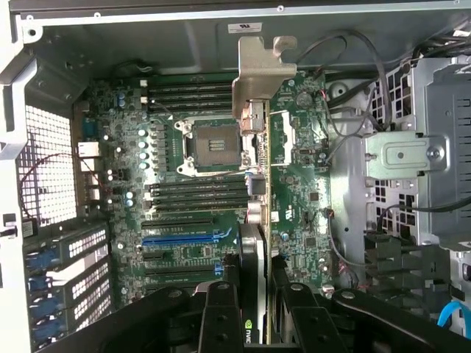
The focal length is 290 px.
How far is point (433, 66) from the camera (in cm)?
29.8
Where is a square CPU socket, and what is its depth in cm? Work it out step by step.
Position in the image: (216, 143)
Endpoints: (194, 146), (239, 144)
Size in pixels = √((239 - 194)² + (146 - 144)²) = 45 px
Actual size ≈ 5.6 cm
Depth = focal length · actual size / size in pixels = 290 · 5.6 / 45 = 36.1 cm
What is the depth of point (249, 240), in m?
0.138
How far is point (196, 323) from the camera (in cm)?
9.8
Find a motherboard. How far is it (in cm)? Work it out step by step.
Position in the image: (187, 176)
Endpoints: (87, 195), (328, 178)
Size in pixels = √((328 - 87)² + (195 - 178)²) = 242 px
Actual size ≈ 30.0 cm
Depth = focal length · actual size / size in pixels = 290 · 30.0 / 242 = 36.0 cm
